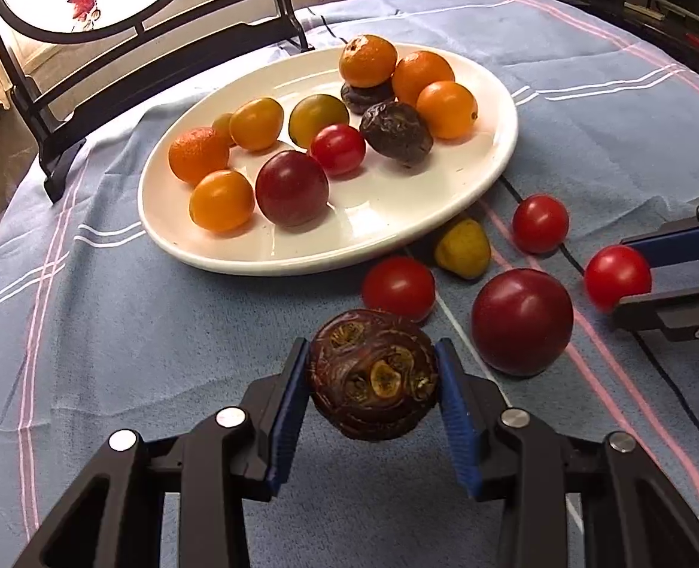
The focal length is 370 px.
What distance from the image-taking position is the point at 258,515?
12.1cm

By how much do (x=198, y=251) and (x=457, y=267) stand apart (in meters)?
0.130

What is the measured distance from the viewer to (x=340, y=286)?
178 millimetres

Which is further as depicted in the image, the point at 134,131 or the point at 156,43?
the point at 156,43

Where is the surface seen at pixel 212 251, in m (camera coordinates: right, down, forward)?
(-0.075, -0.017, 0.190)

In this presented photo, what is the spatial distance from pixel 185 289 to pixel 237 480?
0.149m

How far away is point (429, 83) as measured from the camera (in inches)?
8.36

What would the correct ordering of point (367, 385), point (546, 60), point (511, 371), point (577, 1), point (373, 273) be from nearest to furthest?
point (367, 385) → point (511, 371) → point (373, 273) → point (546, 60) → point (577, 1)

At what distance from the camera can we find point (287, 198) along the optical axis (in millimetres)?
173

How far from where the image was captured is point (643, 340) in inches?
4.98

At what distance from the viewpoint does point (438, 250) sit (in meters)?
0.159

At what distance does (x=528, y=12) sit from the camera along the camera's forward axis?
37.4 cm

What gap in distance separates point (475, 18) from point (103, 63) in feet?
1.582

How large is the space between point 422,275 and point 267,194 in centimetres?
8.6

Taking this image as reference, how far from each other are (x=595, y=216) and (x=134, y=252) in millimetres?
292

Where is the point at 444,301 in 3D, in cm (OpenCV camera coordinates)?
(4.3, 0.8, 16.3)

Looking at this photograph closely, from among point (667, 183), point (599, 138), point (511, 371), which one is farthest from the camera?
point (599, 138)

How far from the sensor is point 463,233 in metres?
0.154

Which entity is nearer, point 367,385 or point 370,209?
point 367,385

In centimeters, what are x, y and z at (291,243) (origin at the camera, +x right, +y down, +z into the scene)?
(-3.1, -2.1, 19.1)

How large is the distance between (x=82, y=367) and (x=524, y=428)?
21.6 centimetres

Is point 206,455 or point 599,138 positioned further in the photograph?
point 599,138

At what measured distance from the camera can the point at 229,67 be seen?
410mm
